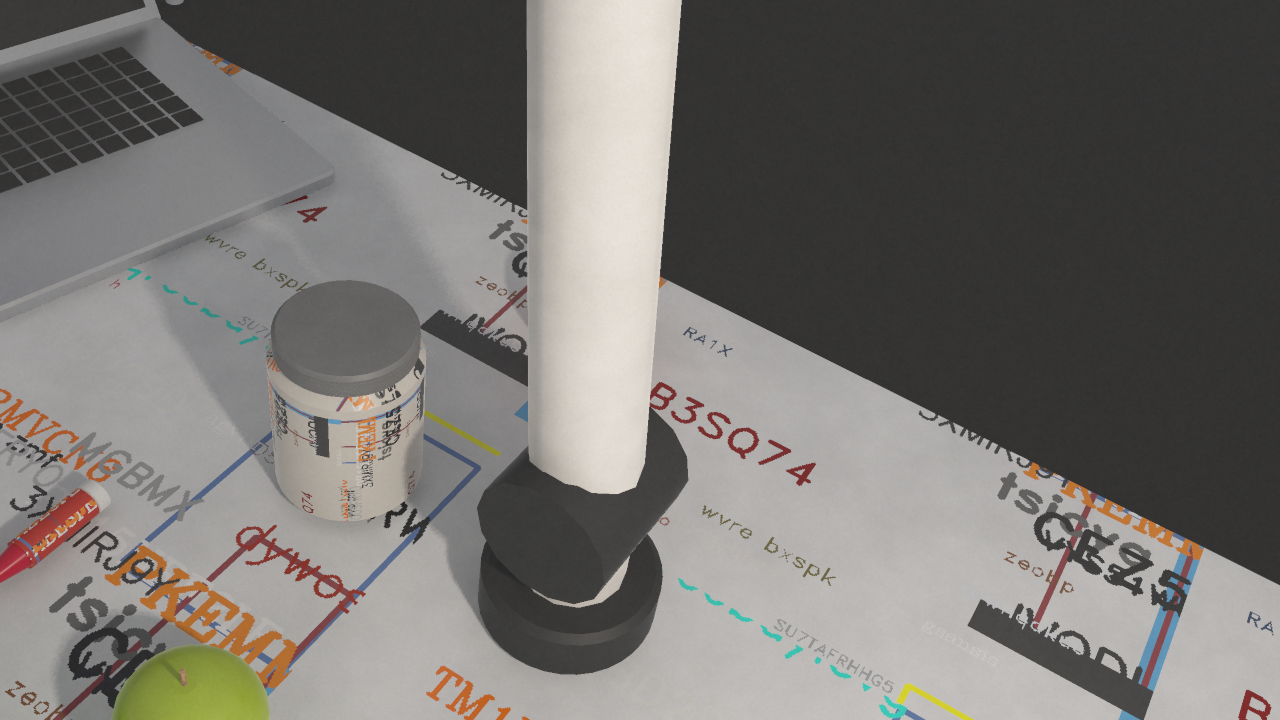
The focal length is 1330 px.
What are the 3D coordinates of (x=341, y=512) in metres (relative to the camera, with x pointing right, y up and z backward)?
(-0.162, -0.083, -0.720)

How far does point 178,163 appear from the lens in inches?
35.92

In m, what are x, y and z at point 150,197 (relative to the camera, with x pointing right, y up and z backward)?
(-0.325, 0.108, -0.884)

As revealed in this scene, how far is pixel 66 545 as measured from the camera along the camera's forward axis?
69.8 cm

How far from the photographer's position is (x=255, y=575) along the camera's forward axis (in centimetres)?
70.1

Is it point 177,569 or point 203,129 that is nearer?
point 177,569

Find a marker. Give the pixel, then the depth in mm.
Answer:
(53, 528), 685 mm

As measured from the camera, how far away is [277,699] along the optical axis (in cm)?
65.2

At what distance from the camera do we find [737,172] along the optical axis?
80.66 inches

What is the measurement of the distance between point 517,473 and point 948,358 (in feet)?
4.22

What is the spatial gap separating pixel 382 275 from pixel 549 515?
32.5cm

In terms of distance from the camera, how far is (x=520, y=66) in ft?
7.13

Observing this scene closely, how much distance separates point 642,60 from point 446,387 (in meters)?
0.39

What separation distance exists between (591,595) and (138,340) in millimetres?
356

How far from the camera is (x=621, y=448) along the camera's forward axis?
1.965 ft

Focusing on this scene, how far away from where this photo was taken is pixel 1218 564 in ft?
2.62

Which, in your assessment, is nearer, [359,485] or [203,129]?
[359,485]

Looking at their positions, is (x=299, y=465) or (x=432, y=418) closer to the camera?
(x=299, y=465)
